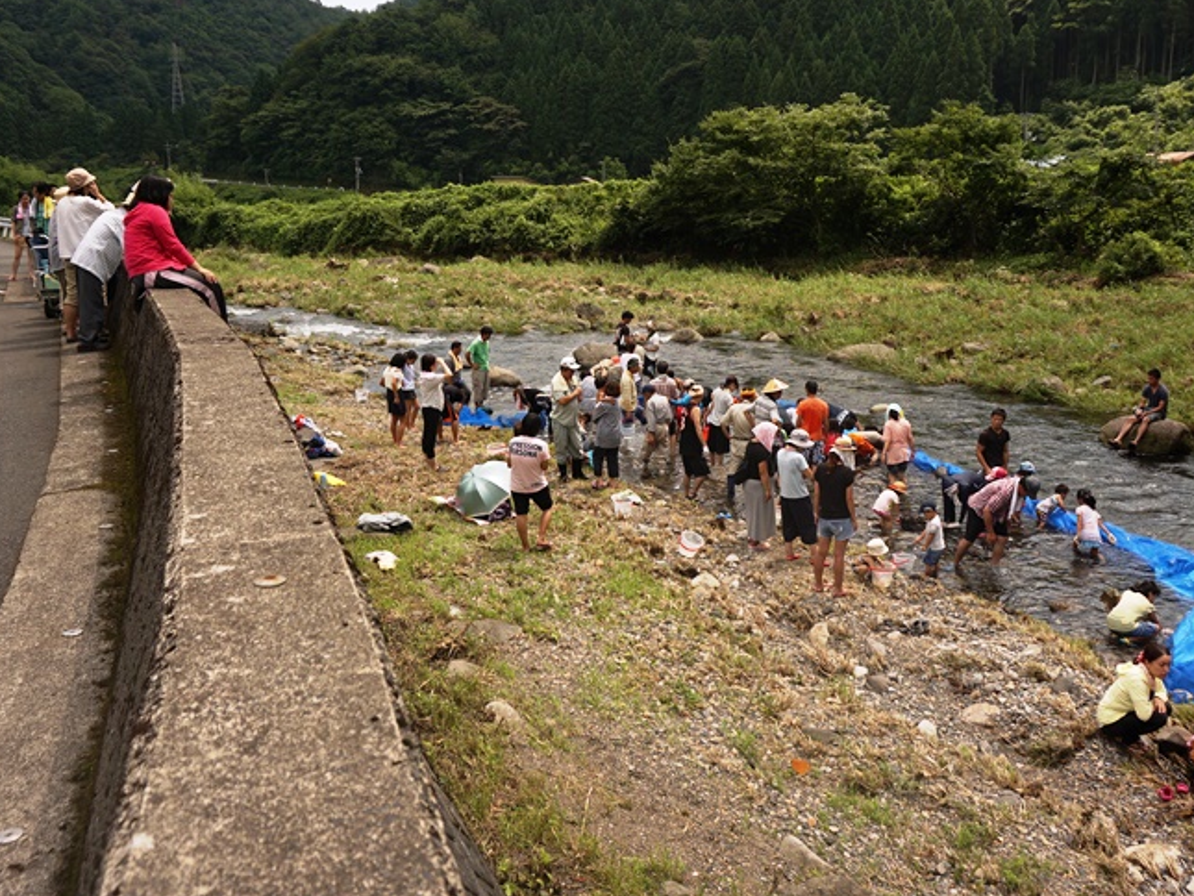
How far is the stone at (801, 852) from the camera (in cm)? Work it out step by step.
Edge pixels: (785, 835), (825, 870)
True span ≈ 29.5 cm
Span in the image = sqrt((825 - 785)^2 + (870 - 835)^2) = 53 px
Focal length ≈ 960 px
Distance from the camera = focal length * true span / span in the image = 960 * 29.5 / 53 = 534.3 cm
